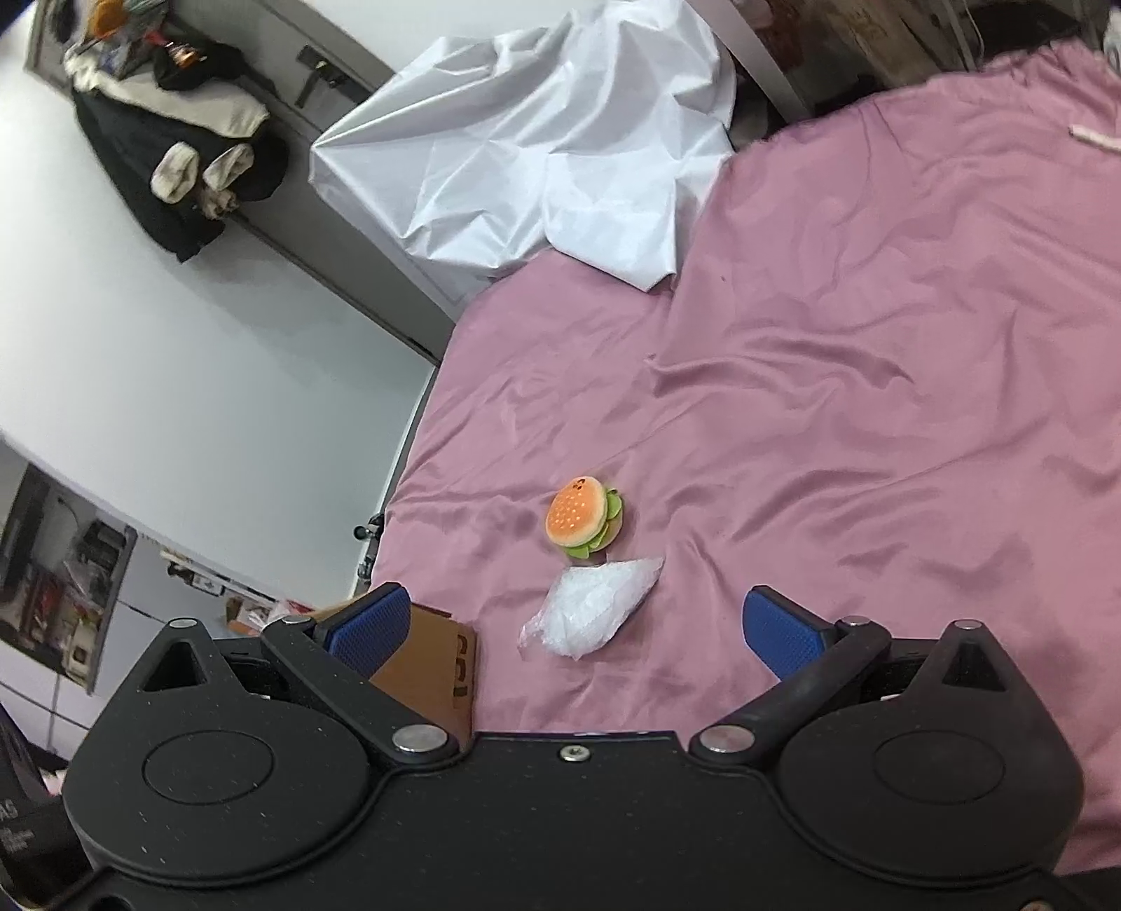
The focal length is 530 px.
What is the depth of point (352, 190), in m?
0.643
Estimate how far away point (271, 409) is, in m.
1.298
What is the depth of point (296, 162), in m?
1.042
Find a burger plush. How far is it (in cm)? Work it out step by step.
Pixel: (586, 514)
Edges: (565, 551), (603, 485)
Size in the image = sqrt((603 - 565)^2 + (551 - 485)^2) = 76 px
Real size ≈ 4.7 cm
Depth = focal length * real size / size in the image = 530 * 4.7 / 76 = 32.8 cm
